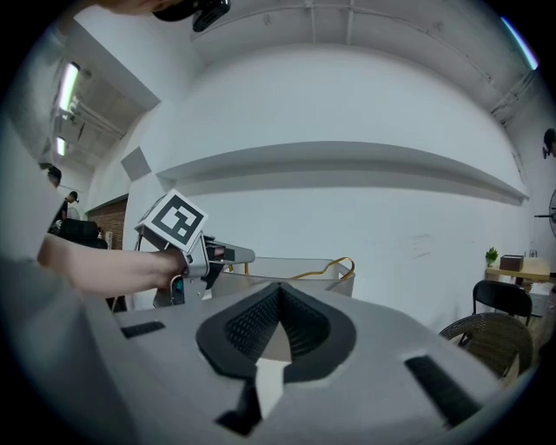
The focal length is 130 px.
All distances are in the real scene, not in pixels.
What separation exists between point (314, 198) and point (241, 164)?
1.478 feet

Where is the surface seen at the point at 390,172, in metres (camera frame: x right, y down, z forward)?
(0.619, -0.258, 0.578)

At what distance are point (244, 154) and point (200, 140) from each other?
33.1cm

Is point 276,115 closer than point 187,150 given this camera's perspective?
Yes

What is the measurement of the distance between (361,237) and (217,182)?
34.03 inches

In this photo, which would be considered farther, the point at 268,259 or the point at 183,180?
the point at 183,180

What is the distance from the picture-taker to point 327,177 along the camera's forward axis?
639 mm

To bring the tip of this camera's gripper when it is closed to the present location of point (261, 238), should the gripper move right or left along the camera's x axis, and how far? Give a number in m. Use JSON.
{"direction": "left", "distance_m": 0.080}

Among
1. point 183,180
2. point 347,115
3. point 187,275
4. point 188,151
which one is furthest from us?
point 183,180

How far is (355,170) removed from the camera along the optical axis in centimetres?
61.6

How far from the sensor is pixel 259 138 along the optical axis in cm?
56.1

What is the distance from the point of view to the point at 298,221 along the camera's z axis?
634 millimetres

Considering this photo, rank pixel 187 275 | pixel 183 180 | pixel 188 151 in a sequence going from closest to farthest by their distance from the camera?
pixel 187 275, pixel 188 151, pixel 183 180

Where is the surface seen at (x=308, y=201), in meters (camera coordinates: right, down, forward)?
(0.147, -0.088, 0.639)

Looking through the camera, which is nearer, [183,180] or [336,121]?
[336,121]

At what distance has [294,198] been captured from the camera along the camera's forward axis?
65.4 centimetres

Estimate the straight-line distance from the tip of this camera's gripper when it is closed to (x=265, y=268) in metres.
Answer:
0.434

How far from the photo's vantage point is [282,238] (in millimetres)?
635

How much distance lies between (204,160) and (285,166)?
0.450 m

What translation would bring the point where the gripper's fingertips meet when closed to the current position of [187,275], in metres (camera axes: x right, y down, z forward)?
(-0.111, 0.019, 0.034)

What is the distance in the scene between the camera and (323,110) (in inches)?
20.80

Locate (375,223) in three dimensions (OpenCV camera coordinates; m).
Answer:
(0.476, 0.025, 0.561)

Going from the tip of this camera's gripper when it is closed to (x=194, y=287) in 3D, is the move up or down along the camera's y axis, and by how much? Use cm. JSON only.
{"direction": "down", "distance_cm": 4.0}

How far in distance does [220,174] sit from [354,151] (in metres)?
0.766

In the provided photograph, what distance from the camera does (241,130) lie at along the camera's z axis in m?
0.590

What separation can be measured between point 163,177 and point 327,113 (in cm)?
114.5

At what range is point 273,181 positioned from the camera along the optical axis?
0.688m
